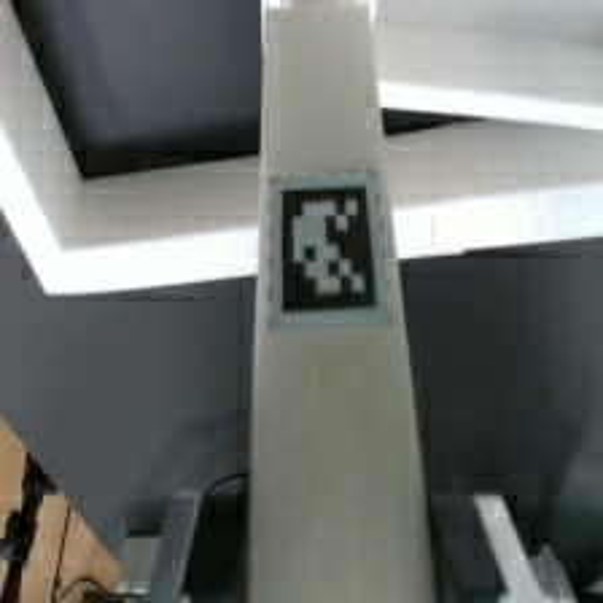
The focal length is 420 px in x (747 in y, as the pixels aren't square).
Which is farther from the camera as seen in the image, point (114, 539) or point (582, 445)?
point (114, 539)

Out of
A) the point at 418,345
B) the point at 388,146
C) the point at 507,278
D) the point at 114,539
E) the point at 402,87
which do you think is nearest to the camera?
the point at 402,87

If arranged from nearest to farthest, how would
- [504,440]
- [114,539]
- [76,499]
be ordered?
1. [504,440]
2. [76,499]
3. [114,539]

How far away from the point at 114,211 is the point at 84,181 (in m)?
0.026

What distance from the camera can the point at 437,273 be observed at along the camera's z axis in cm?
26.3

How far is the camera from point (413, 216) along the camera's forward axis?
20.1cm

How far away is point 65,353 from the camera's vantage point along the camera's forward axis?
316 mm

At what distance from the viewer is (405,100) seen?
18.2 cm

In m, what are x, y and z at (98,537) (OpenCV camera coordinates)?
(-0.230, 0.150, 0.472)

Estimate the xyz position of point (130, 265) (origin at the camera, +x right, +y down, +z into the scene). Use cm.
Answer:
(-9.1, -0.9, 22.2)

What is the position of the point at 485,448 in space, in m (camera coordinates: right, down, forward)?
(0.151, 0.072, 0.359)

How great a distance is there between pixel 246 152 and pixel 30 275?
6.29 inches

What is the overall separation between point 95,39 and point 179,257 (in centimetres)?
6.8

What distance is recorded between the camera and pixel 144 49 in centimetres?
20.0

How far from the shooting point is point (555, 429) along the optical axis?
0.342m

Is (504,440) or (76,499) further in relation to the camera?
(76,499)

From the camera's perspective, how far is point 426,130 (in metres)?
0.214

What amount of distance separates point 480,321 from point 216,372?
18.9 cm

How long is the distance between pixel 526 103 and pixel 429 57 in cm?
4.1

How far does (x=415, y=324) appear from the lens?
0.287 m

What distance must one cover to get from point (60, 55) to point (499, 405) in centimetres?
31.4

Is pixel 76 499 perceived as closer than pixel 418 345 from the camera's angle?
No

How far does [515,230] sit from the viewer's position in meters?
0.203
